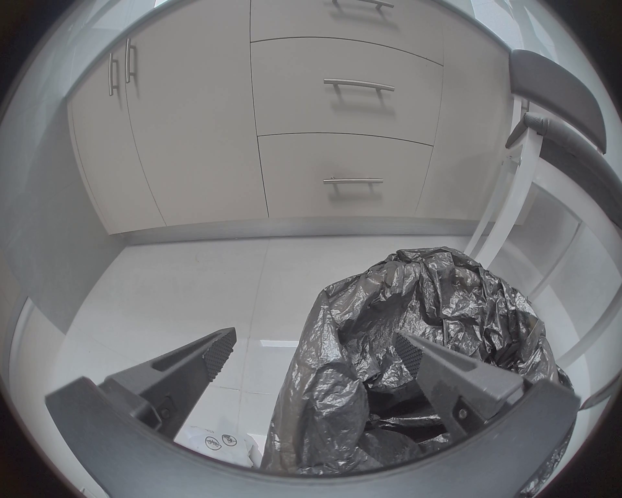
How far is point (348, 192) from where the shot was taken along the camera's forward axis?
43.2cm

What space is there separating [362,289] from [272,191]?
385mm

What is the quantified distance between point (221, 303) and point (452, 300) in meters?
0.442

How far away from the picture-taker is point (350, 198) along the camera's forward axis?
0.443 metres

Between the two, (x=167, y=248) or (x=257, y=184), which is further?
(x=167, y=248)

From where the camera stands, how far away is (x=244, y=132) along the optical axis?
322 millimetres

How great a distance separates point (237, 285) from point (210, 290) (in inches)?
3.10

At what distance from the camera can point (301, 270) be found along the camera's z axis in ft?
1.525

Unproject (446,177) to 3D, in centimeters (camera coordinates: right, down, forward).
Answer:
(40.7, -21.5, 39.3)

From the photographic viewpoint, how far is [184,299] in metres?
0.379

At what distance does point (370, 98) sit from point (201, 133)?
402mm

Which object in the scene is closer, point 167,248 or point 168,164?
point 168,164

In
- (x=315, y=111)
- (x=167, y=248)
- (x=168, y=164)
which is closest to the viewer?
(x=315, y=111)

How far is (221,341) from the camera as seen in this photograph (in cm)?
7.7

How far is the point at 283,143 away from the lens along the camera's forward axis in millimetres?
346

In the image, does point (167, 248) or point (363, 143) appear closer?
point (363, 143)

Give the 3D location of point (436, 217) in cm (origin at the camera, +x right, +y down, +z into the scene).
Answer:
(42.8, -10.7, 48.4)

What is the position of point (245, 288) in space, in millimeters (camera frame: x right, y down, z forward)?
(-170, 104, 416)

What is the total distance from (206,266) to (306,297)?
13.13 inches

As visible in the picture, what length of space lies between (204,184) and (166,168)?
0.133 metres

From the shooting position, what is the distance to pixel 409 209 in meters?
0.466

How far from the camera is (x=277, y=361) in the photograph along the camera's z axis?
0.280 m

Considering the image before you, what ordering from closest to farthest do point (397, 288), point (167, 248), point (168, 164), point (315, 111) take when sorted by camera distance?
point (397, 288)
point (315, 111)
point (168, 164)
point (167, 248)
